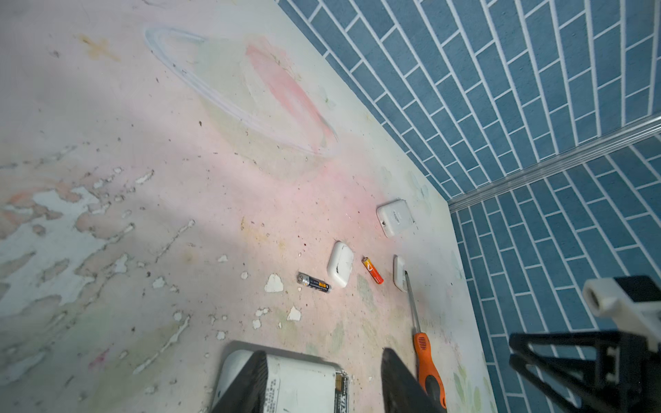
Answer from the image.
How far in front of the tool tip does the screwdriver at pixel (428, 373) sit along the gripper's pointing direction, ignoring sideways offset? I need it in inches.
about 5.7 inches
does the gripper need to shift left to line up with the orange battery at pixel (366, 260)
no
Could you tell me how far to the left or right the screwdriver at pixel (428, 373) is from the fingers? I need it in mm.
right: 156 millimeters
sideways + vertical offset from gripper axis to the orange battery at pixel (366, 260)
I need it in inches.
right: 2.7 inches, down: 4.2 inches
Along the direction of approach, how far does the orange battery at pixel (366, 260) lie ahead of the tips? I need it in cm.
about 21.8 centimeters
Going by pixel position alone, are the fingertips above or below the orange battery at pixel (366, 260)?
below
